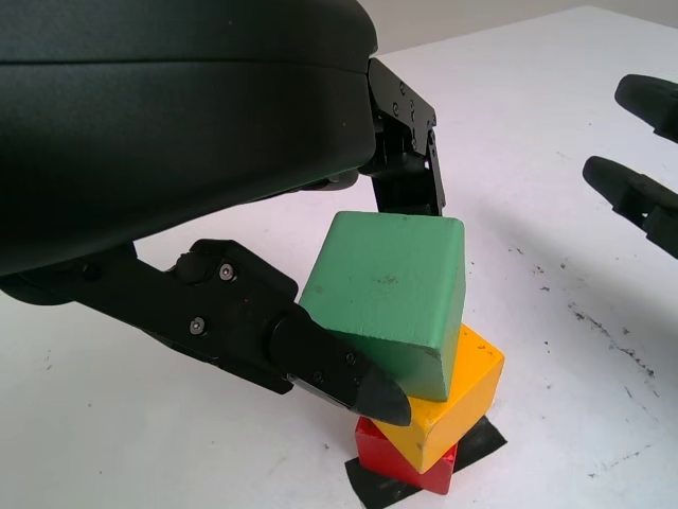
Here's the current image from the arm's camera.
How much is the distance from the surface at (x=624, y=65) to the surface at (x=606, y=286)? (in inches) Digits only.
16.7
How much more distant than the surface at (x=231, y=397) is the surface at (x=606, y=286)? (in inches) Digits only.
1.5
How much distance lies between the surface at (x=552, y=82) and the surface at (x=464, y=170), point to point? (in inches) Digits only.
9.5
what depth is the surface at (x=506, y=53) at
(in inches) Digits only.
24.0
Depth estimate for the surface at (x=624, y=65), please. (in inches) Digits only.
21.8
